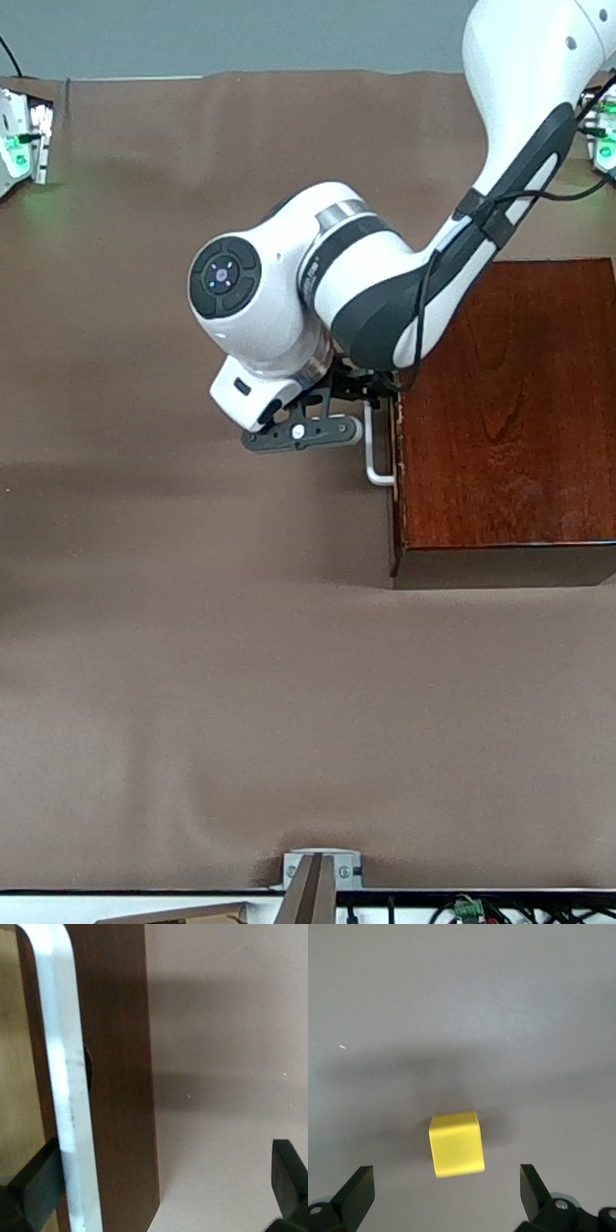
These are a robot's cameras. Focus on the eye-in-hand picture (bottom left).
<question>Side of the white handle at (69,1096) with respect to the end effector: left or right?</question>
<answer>Left.</answer>
